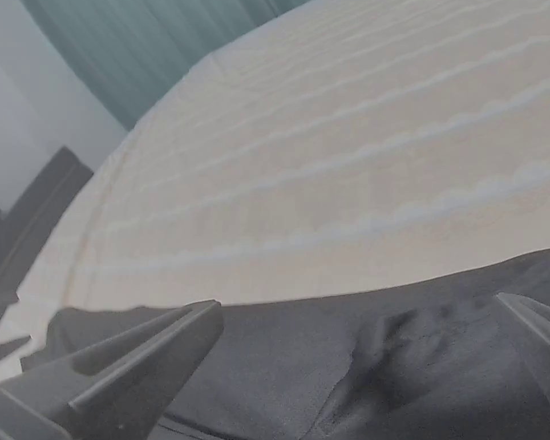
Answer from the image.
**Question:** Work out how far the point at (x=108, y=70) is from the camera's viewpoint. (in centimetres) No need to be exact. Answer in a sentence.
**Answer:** The point at (x=108, y=70) sits 190 cm from the camera.

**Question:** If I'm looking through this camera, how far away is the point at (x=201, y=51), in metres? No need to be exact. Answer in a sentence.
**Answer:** The range from the camera to the point at (x=201, y=51) is 1.63 m.

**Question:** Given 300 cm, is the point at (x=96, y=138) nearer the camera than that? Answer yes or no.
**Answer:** Yes.

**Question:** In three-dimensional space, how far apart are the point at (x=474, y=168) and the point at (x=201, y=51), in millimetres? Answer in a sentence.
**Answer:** The 3D distance between the point at (x=474, y=168) and the point at (x=201, y=51) comes to 1859 mm.

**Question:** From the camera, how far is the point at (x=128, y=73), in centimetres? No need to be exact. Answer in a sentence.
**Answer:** The range from the camera to the point at (x=128, y=73) is 190 cm.

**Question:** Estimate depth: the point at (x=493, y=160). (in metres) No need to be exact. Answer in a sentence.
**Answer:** The z-distance from the camera to the point at (x=493, y=160) is 0.16 m.

